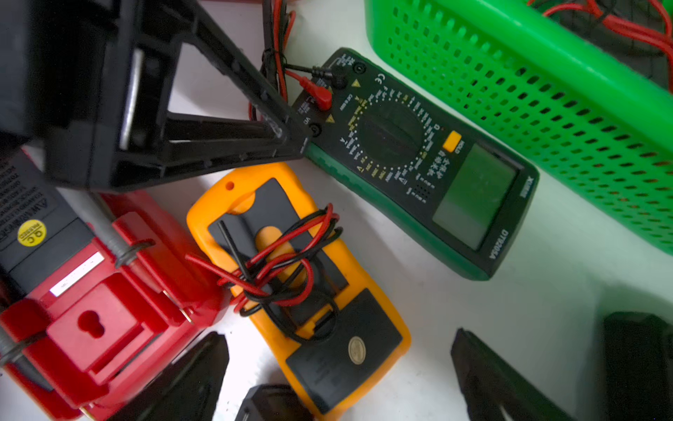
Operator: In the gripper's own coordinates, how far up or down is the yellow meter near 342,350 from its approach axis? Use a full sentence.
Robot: The up/down offset of the yellow meter near 342,350 from the tool axis, in the end effector's frame, is 3.1 centimetres down.
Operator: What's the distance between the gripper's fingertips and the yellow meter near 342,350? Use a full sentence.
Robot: The gap from the gripper tips to the yellow meter near 342,350 is around 3.5 centimetres.
